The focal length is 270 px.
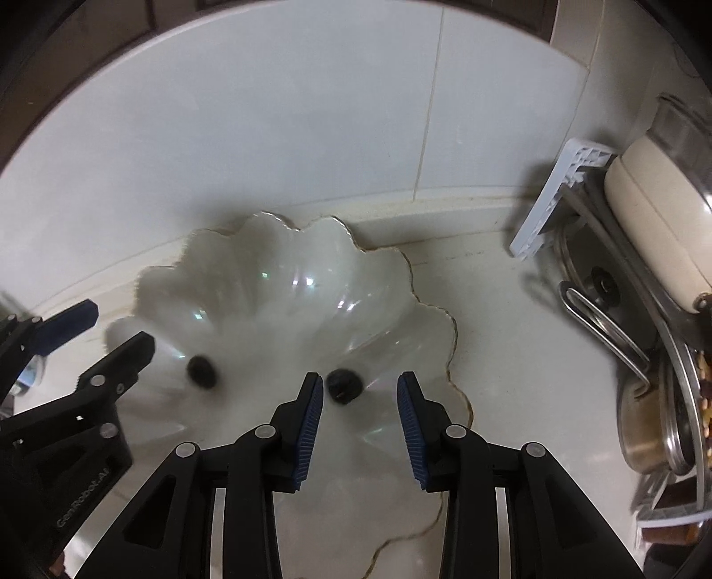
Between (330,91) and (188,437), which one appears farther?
(188,437)

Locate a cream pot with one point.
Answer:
(659, 223)

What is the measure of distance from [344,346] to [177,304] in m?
0.161

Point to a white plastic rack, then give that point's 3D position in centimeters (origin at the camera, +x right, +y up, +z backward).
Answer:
(556, 201), at (18.8, 10.1, -19.9)

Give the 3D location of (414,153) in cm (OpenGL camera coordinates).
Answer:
(4.9, 13.7, -21.7)

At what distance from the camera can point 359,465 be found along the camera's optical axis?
17.6 cm

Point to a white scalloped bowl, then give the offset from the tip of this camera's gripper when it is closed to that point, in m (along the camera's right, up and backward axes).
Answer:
[450,330], offset (0.057, 0.021, -0.042)

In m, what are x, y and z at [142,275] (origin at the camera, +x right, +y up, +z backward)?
(-0.193, 0.028, -0.186)

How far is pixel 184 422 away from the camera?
189mm

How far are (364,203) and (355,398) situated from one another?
0.179 meters

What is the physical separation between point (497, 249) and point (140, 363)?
1.172 ft

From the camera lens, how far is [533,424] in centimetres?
20.2

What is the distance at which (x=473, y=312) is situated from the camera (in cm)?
25.9

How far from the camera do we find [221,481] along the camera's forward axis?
62 mm

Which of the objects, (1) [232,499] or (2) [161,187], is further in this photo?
(2) [161,187]

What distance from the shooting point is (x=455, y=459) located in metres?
0.066

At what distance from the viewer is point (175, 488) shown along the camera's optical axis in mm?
48

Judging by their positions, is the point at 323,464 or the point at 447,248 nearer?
the point at 323,464

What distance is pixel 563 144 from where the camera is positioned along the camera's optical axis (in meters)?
0.216

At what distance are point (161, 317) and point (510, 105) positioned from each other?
379 millimetres
